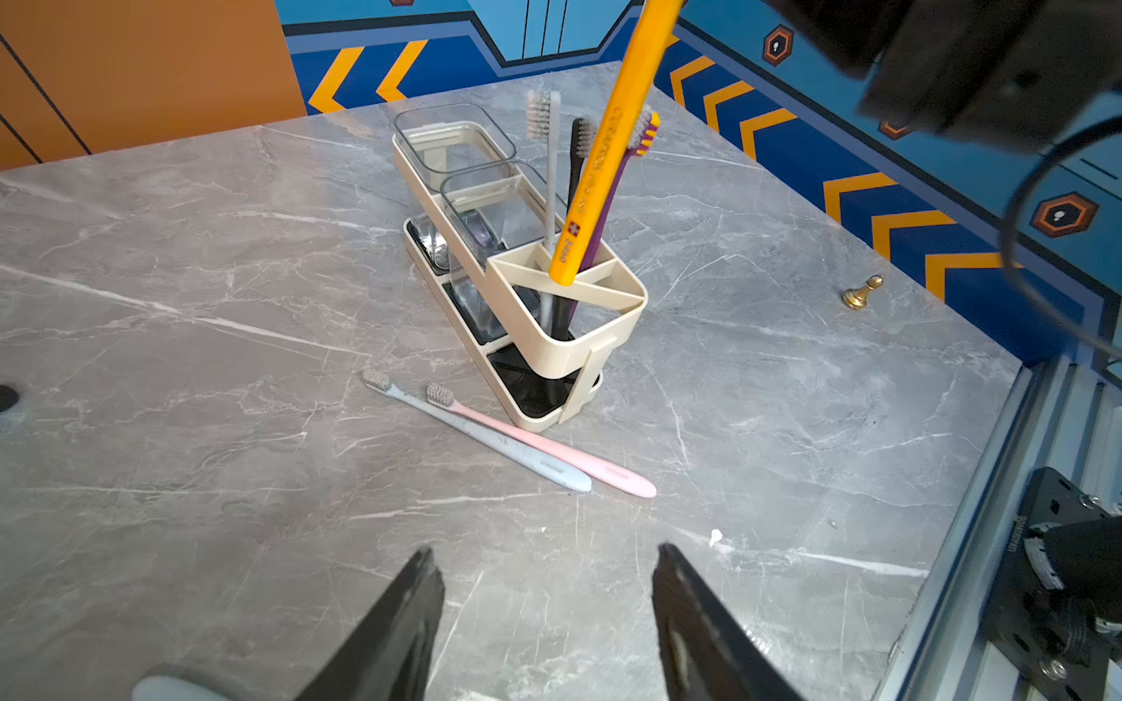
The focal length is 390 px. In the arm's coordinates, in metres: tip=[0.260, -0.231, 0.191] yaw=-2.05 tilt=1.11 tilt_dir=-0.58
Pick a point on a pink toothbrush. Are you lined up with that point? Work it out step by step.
Pink toothbrush: pixel (547, 446)
Going straight down, the gripper lands at: (491, 617)
Offset right in the image: about 0.032 m
Offset up in the image: about 0.101 m
Image right, in the arm's axes = (cos(yaw), sin(yaw)) = (cos(-2.05), sin(-2.05)) = (-0.461, -0.887)
Image up, in the arm's axes = (-sin(yaw), cos(yaw)) = (0.887, -0.461)
Move = offset right * image right + offset up * image up = 0.032 * (-0.461, -0.887) + 0.101 * (0.887, -0.461) = (0.075, -0.075) m
New position = tip + move = (0.260, -0.231) + (0.075, -0.075) = (0.335, -0.306) m
Length of the move = sqrt(0.075^2 + (-0.075)^2) = 0.106 m
Lined up (within 0.02 m)? 0.106 >= 0.02, so no
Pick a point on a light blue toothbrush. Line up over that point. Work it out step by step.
Light blue toothbrush: pixel (485, 437)
Going straight down, the gripper lands at: (491, 617)
Offset right in the image: about -0.014 m
Offset up in the image: about 0.103 m
Image right, in the arm's axes = (cos(yaw), sin(yaw)) = (cos(-2.05), sin(-2.05)) = (-0.461, -0.887)
Image up, in the arm's axes = (-sin(yaw), cos(yaw)) = (0.887, -0.461)
Move = offset right * image right + offset up * image up = -0.014 * (-0.461, -0.887) + 0.103 * (0.887, -0.461) = (0.098, -0.035) m
New position = tip + move = (0.260, -0.231) + (0.098, -0.035) = (0.358, -0.266) m
Length of the move = sqrt(0.098^2 + (-0.035)^2) = 0.104 m
Lined up before the move (within 0.02 m)? 0.104 >= 0.02, so no
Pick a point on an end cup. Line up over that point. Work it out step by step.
End cup: pixel (454, 145)
Going straight down, the gripper lands at: (491, 617)
Offset right in the image: about -0.064 m
Offset up in the image: about 0.303 m
Image right, in the arm's axes = (cos(yaw), sin(yaw)) = (cos(-2.05), sin(-2.05)) = (-0.461, -0.887)
Image up, in the arm's axes = (-sin(yaw), cos(yaw)) = (0.887, -0.461)
Move = offset right * image right + offset up * image up = -0.064 * (-0.461, -0.887) + 0.303 * (0.887, -0.461) = (0.298, -0.083) m
New position = tip + move = (0.260, -0.231) + (0.298, -0.083) = (0.558, -0.314) m
Length of the move = sqrt(0.298^2 + (-0.083)^2) = 0.309 m
Lined up before the move (within 0.02 m)? 0.309 >= 0.02, so no
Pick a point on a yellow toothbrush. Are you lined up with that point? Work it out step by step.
Yellow toothbrush: pixel (606, 152)
Going straight down, the gripper lands at: (491, 617)
Offset right in the image: about 0.020 m
Offset up in the image: about 0.141 m
Image right, in the arm's axes = (cos(yaw), sin(yaw)) = (cos(-2.05), sin(-2.05)) = (-0.461, -0.887)
Image up, in the arm's axes = (-sin(yaw), cos(yaw)) = (0.887, -0.461)
Move = offset right * image right + offset up * image up = 0.020 * (-0.461, -0.887) + 0.141 * (0.887, -0.461) = (0.116, -0.083) m
New position = tip + move = (0.260, -0.231) + (0.116, -0.083) = (0.376, -0.314) m
Length of the move = sqrt(0.116^2 + (-0.083)^2) = 0.143 m
Lined up (within 0.02 m)? 0.143 >= 0.02, so no
